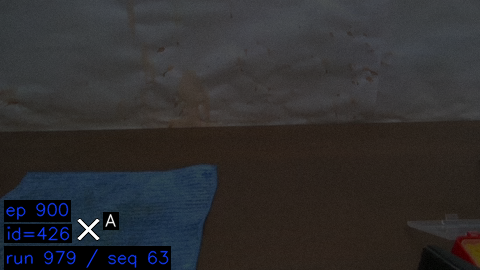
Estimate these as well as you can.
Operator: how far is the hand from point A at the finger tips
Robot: approximately 33.7 cm
